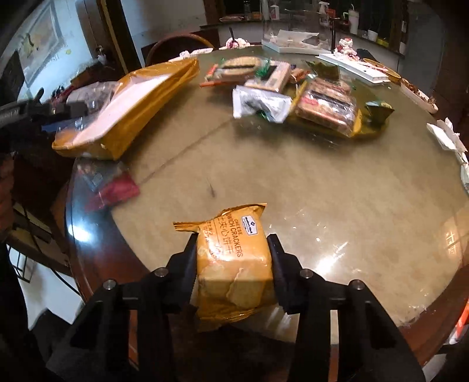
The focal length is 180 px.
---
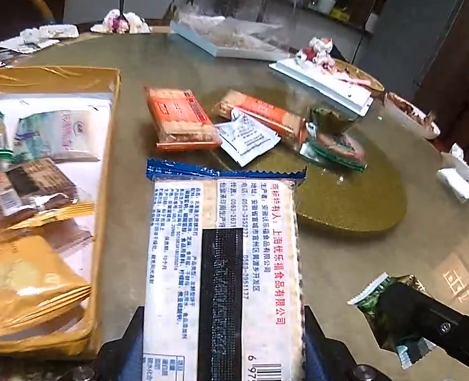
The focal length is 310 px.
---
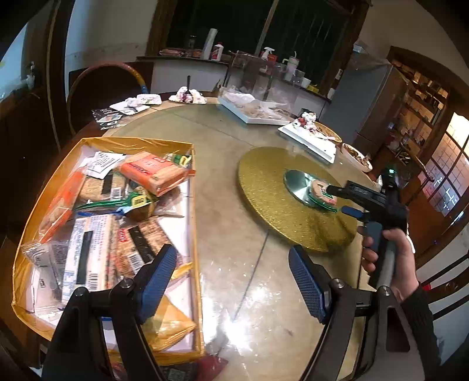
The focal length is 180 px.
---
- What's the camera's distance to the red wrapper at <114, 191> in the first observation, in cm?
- About 20 cm.
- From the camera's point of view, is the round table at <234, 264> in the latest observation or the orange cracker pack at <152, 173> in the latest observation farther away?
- That would be the round table.
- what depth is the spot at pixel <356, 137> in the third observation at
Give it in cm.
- It's about 130 cm away.
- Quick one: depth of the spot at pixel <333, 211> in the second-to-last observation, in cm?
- Close to 34 cm.
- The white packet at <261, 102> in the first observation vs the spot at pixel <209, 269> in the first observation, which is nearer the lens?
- The closer one is the spot at pixel <209, 269> in the first observation.
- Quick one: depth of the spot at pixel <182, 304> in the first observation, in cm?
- It's roughly 6 cm from the lens.
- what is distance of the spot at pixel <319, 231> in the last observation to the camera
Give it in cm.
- The depth is 32 cm.
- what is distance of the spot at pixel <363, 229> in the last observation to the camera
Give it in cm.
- That's 24 cm.
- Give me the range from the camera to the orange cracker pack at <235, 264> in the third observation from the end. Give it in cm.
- I'd estimate 9 cm.
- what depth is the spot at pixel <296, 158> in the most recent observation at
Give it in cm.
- Depth: 50 cm.
